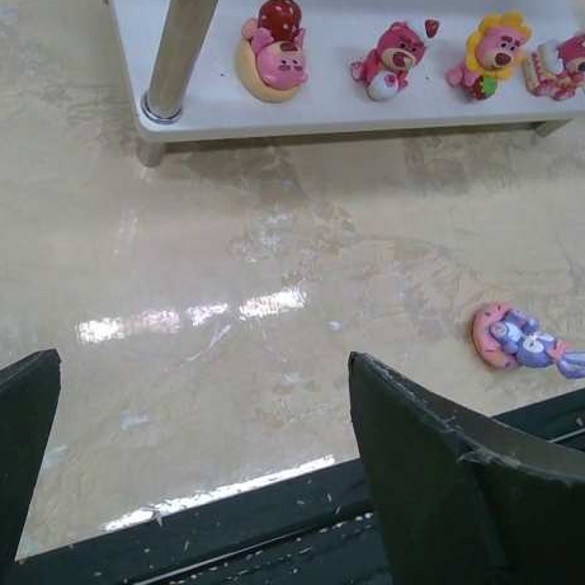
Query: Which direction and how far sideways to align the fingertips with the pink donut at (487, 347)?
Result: For the pink donut at (487, 347): 24.3 cm to the right.
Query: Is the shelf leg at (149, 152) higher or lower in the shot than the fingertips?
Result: In the shot, the shelf leg at (149, 152) appears higher than the fingertips.
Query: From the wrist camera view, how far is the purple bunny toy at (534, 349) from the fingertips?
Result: I estimate 38.7 cm.
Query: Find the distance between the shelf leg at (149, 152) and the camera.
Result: The shelf leg at (149, 152) sits about 39.3 cm away.
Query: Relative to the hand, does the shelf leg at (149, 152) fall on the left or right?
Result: Left.
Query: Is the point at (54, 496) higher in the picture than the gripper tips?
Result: No.
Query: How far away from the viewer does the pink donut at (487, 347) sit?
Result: About 44.2 cm.
